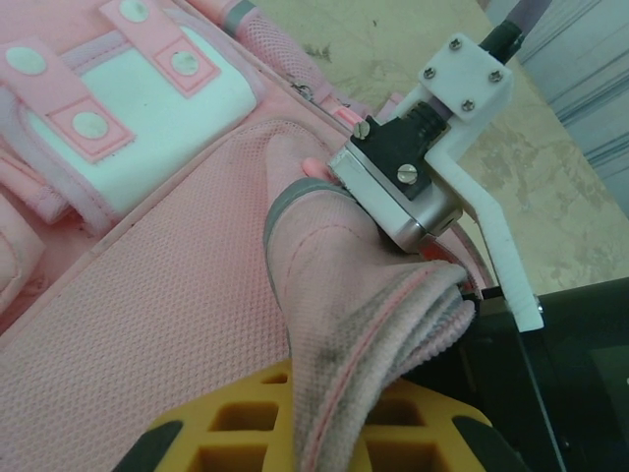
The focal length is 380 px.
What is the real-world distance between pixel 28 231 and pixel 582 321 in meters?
0.18

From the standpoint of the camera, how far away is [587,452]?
8.5 cm

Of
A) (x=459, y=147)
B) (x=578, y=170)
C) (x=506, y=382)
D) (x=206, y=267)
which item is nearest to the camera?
(x=506, y=382)

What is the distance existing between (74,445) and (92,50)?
0.547 ft

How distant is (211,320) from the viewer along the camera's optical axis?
0.14m

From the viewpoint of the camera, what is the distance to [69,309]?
0.456 feet

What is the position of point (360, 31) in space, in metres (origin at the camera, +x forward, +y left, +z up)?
(0.400, -0.052, 0.212)

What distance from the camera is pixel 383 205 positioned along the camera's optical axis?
112 millimetres

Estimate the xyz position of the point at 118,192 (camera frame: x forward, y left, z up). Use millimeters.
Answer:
(165, 83, 18)

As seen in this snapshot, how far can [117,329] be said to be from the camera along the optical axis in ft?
0.45

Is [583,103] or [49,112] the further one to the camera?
[583,103]

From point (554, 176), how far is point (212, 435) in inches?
20.60

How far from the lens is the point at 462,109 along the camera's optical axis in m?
0.11

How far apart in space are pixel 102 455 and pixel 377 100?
1.150 feet

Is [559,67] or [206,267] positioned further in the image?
[559,67]

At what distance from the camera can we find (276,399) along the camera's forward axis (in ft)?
0.23

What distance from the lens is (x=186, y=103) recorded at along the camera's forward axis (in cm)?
19.4

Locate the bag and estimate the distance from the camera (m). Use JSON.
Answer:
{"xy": [148, 296], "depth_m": 0.147}
